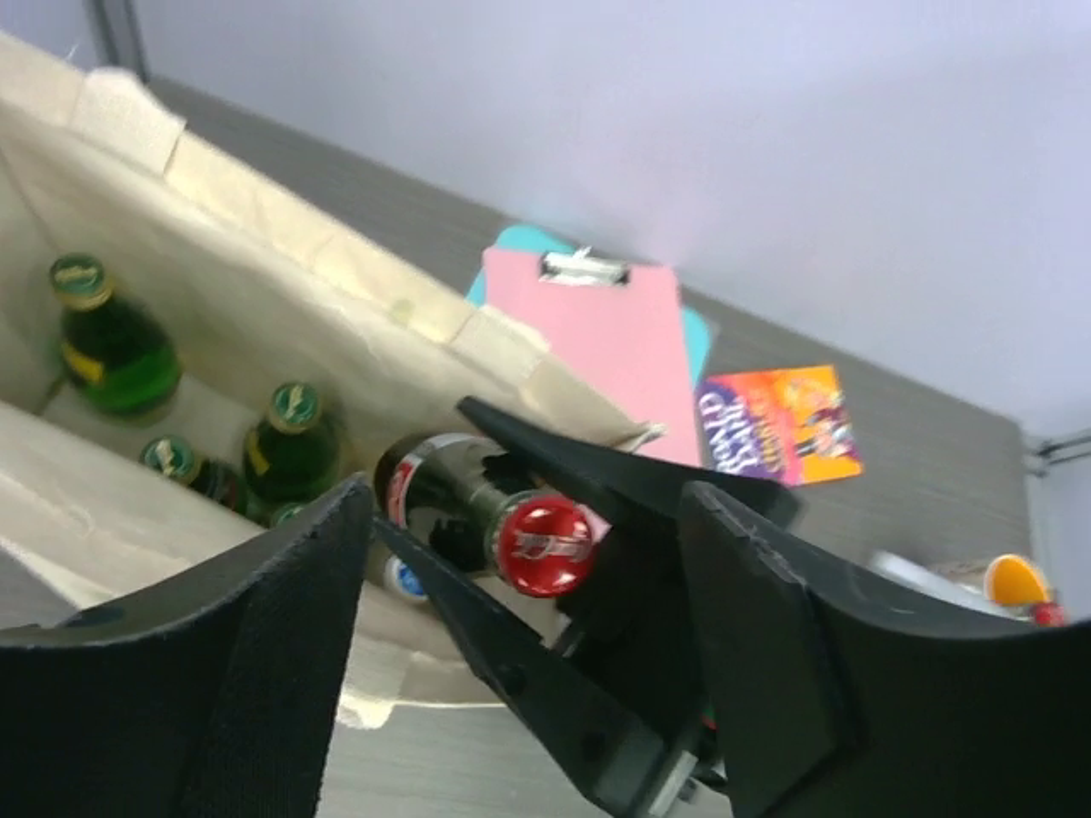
**Confirm or deny: the red cap near (542, 541) is wider than 4.6cm.**
No.

**Distance of the dark cola bottle near (452, 486) relative to the bag near (266, 293)?**
17.6cm.

